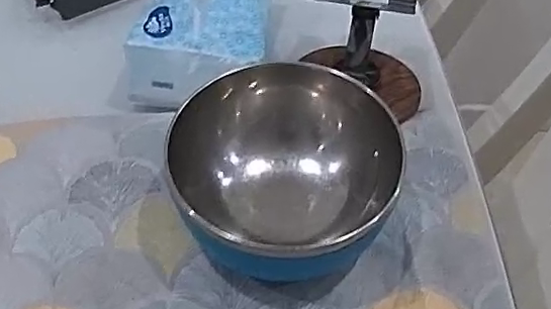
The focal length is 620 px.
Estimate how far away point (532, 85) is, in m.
0.42
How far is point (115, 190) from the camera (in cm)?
36.2
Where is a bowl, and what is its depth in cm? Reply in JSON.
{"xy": [287, 174], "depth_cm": 34.3}
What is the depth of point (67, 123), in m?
0.39
